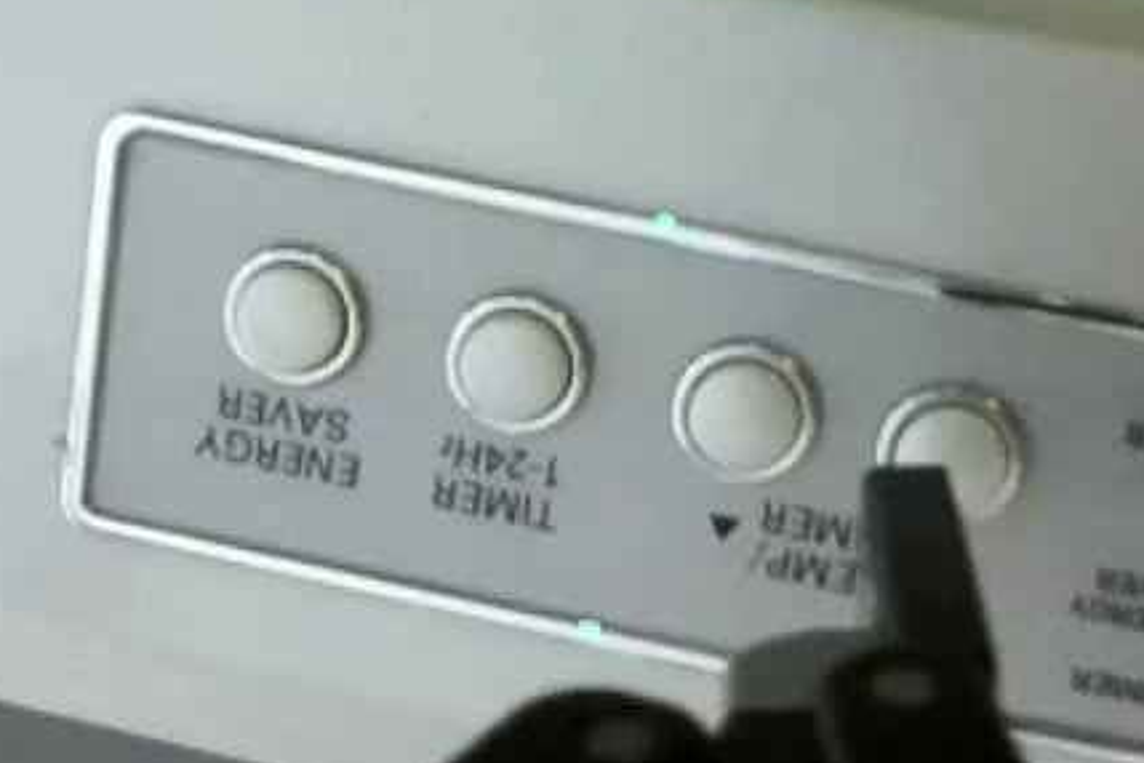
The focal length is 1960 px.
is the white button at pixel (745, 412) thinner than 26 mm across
Yes.
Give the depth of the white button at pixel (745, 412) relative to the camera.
It's about 8 in away.
